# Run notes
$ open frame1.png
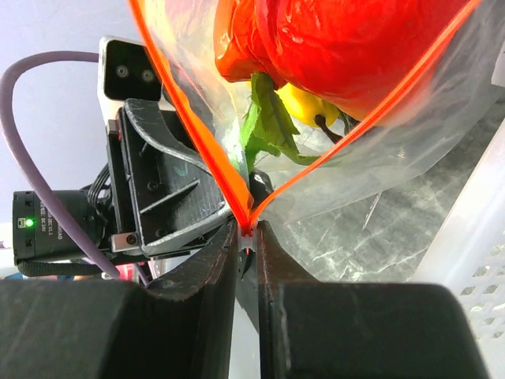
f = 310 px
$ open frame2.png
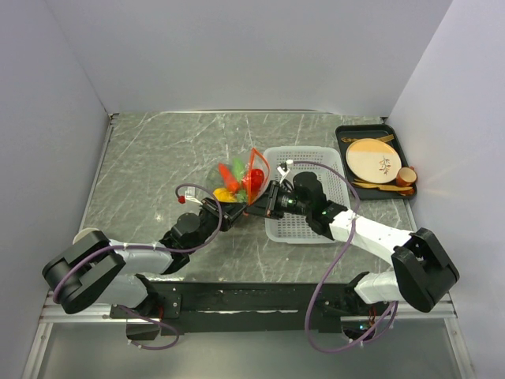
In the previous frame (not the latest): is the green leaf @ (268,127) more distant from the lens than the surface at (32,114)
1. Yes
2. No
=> 2. No
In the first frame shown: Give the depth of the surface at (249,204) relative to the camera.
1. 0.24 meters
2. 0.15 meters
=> 2. 0.15 meters
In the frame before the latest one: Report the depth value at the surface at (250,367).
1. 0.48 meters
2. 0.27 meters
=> 1. 0.48 meters
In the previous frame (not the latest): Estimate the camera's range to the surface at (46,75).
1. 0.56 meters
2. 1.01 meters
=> 1. 0.56 meters
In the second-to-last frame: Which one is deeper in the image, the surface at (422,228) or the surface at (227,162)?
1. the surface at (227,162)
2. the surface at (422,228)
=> 2. the surface at (422,228)
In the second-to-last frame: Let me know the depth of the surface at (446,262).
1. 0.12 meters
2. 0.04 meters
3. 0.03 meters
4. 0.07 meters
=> 1. 0.12 meters
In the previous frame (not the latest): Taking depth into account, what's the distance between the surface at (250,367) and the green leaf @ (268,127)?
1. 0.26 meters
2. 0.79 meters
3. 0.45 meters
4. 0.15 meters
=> 3. 0.45 meters
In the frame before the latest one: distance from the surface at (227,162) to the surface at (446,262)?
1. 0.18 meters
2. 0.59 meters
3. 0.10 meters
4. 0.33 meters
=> 3. 0.10 meters
